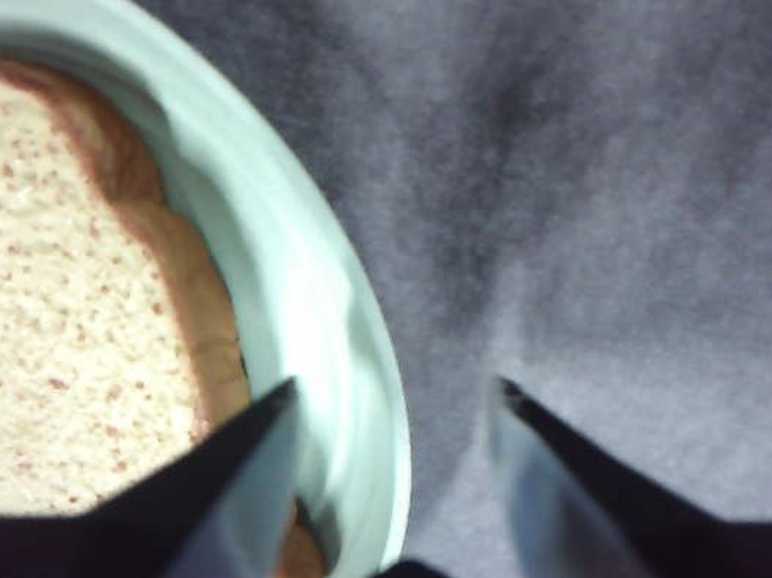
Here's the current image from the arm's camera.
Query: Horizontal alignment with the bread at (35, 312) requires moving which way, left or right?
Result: Left
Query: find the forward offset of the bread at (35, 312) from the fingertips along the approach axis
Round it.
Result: 2 centimetres
